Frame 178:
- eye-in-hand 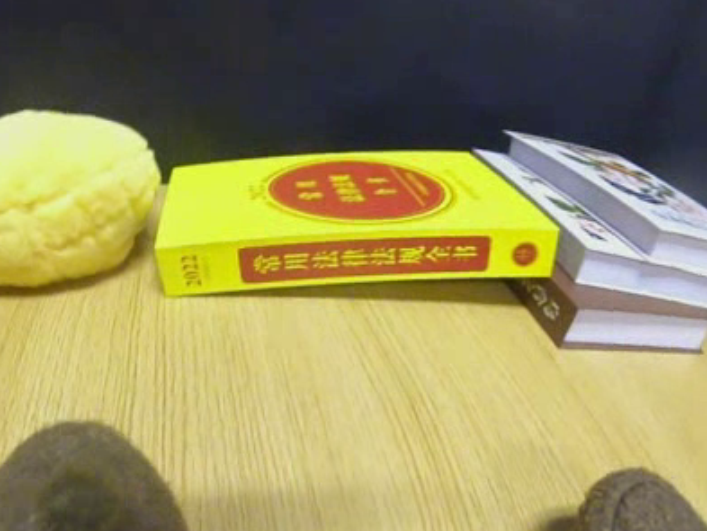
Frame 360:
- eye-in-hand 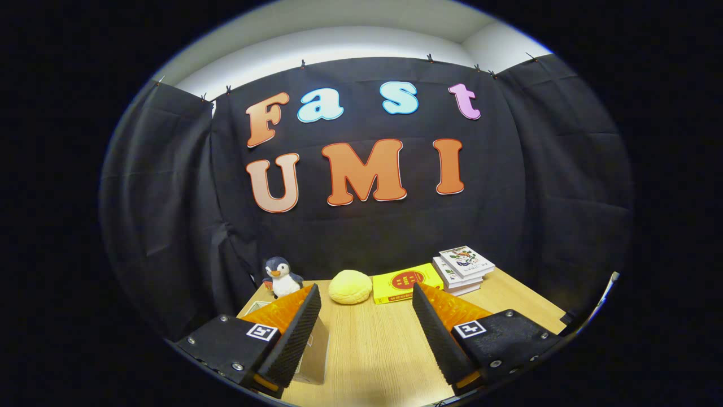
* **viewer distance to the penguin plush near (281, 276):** 64.4 centimeters
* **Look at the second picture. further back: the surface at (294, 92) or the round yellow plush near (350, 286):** the surface at (294, 92)
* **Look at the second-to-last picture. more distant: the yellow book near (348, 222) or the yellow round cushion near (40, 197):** the yellow book
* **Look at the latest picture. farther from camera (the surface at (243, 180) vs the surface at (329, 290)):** the surface at (243, 180)
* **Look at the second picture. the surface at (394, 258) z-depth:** 91.7 centimeters
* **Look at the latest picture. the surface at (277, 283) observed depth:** 63.8 centimeters
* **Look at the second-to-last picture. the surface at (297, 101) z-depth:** 63.9 centimeters
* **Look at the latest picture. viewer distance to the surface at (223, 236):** 83.0 centimeters
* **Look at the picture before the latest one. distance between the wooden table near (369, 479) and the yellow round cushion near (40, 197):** 26.7 centimeters
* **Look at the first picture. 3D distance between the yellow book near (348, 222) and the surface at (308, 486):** 21.1 centimeters
